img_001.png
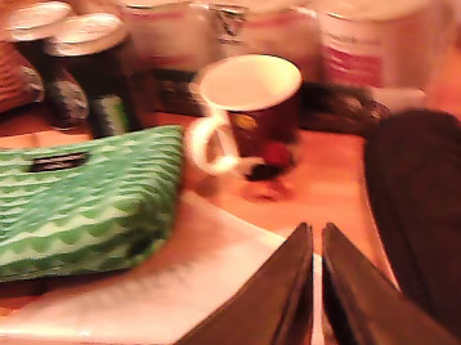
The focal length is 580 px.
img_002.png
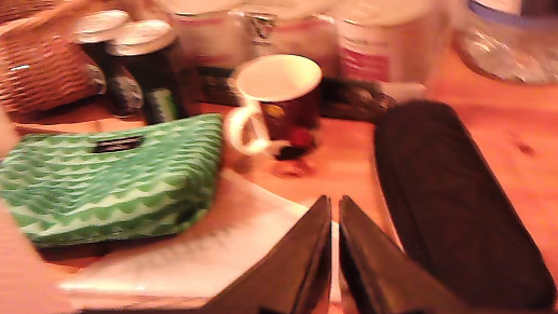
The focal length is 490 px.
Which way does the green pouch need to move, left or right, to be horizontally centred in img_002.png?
right
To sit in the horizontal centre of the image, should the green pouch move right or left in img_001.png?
right
